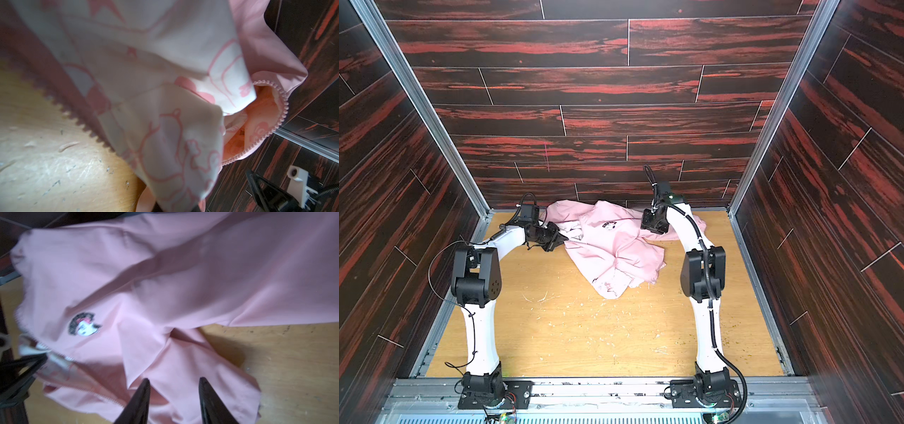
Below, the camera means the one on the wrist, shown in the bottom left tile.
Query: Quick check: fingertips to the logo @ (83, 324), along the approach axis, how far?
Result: ~94 millimetres
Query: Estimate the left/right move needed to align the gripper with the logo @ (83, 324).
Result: 132 millimetres to the left
